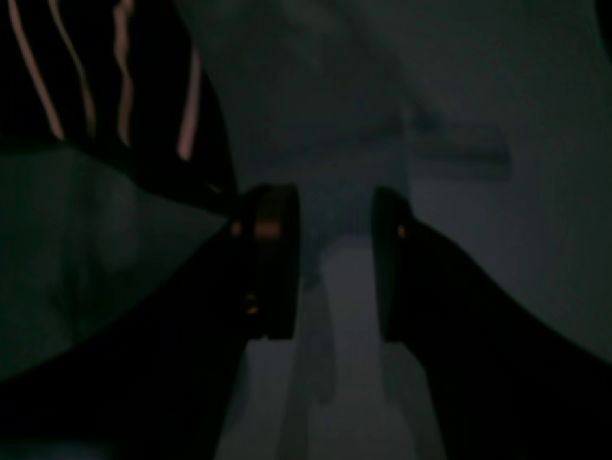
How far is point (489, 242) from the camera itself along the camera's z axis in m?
0.146

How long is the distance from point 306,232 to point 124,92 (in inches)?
3.85

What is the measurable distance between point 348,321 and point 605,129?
135 mm

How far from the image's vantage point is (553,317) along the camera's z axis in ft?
0.469

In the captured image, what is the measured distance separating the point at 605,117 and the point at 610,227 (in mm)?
46

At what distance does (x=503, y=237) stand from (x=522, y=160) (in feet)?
0.109

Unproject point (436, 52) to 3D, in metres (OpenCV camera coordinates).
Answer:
(0.055, -0.075, 0.147)

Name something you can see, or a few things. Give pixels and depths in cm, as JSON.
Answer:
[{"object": "striped fabric", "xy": [46, 74], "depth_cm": 15.9}]

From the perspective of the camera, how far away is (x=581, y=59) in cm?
14.0

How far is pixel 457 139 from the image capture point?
0.147 m

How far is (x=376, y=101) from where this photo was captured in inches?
5.95

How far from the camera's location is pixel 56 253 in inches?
6.55

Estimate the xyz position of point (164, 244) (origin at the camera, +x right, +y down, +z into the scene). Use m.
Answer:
(-0.061, 0.006, 0.161)

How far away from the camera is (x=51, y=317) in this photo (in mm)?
167

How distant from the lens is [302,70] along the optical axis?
0.155 meters
